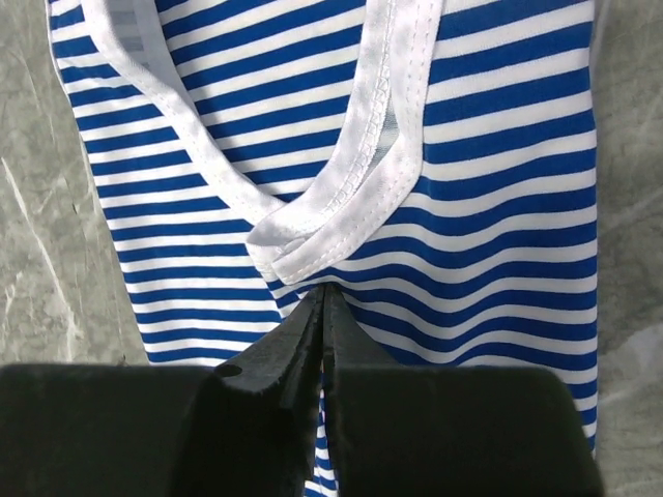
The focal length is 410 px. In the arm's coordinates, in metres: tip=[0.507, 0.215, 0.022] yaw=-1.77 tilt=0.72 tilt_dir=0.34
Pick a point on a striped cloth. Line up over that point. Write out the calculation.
Striped cloth: at (395, 150)
Spot straight below the gripper: (325, 296)
Offset right in the picture: about 0.025 m
Offset up in the picture: about 0.053 m
Picture right, in the arm's axes = (cos(yaw), sin(yaw)) = (cos(-1.77), sin(-1.77)) = (-0.198, -0.980)
Picture up, in the arm's axes = (-sin(yaw), cos(yaw)) = (0.980, -0.198)
Move = offset right * picture right + offset up * picture up = 0.025 * (-0.198, -0.980) + 0.053 * (0.980, -0.198) = (0.047, -0.035) m
New position = tip + move = (0.507, 0.215) + (0.047, -0.035) = (0.554, 0.180) m
Distance to move = sqrt(0.047^2 + (-0.035)^2) = 0.059 m
Lined up before the move (within 0.02 m)? 0.059 >= 0.02, so no
